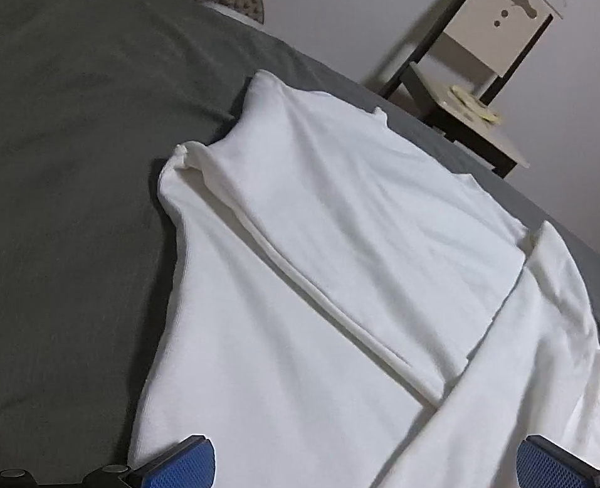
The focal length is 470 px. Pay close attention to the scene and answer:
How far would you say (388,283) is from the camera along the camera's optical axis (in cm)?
27.6

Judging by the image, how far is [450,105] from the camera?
1.37m

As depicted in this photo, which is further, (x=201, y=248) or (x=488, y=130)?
(x=488, y=130)

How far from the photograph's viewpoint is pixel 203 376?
17.0 centimetres

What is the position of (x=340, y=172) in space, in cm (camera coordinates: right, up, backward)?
(2.7, 5.1, -32.9)

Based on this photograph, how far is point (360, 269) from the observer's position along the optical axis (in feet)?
0.91

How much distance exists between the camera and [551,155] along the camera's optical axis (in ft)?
6.58

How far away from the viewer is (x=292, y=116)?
1.146ft

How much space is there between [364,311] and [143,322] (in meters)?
0.12

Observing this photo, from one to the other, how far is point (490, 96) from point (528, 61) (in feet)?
0.85

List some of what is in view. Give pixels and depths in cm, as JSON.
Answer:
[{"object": "grey bed", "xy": [9, 155], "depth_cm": 19.7}, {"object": "white shirt", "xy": [342, 281], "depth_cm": 25.9}]

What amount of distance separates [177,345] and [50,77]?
20.6 centimetres

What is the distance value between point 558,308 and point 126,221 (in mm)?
356

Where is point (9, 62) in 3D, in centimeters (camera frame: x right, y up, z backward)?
(-18.9, 12.5, -24.4)

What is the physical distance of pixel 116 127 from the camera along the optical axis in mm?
257

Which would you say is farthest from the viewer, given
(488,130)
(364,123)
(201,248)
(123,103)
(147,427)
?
(488,130)

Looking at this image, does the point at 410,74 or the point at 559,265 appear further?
the point at 410,74

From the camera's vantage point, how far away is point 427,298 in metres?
0.28
